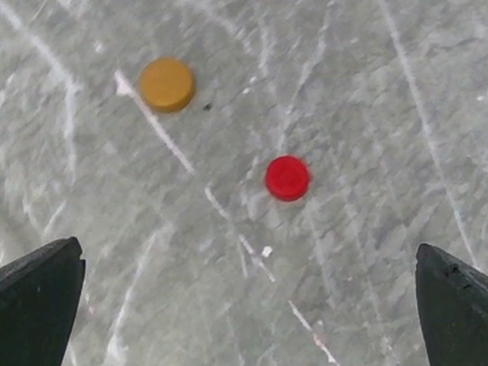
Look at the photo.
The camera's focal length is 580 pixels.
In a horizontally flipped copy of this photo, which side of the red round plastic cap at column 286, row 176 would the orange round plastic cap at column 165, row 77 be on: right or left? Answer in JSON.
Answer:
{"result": "right"}
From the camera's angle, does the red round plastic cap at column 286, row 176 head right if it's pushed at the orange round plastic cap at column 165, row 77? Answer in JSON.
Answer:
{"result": "no"}
